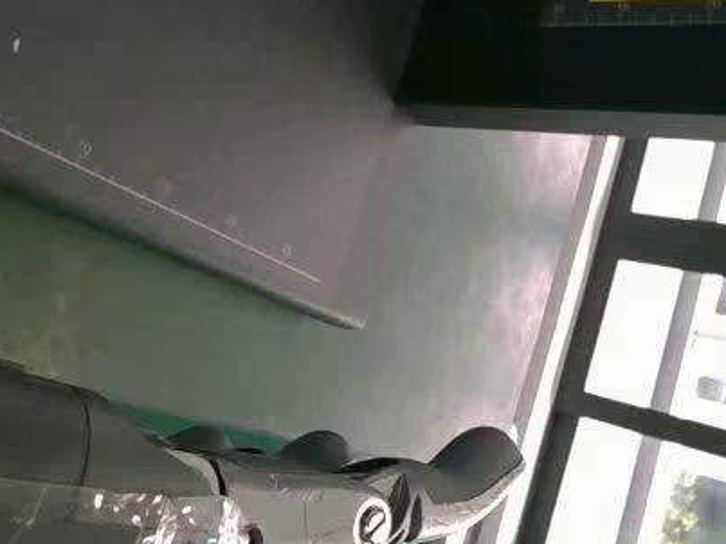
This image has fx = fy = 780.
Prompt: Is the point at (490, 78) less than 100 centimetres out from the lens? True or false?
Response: true

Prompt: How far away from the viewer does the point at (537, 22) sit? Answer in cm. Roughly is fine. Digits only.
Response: 51

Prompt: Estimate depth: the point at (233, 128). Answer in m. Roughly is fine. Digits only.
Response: 0.42

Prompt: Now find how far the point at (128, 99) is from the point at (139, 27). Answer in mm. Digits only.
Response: 34

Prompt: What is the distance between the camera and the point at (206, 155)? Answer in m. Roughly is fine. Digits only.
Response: 0.41

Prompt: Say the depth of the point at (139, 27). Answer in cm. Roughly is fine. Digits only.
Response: 36

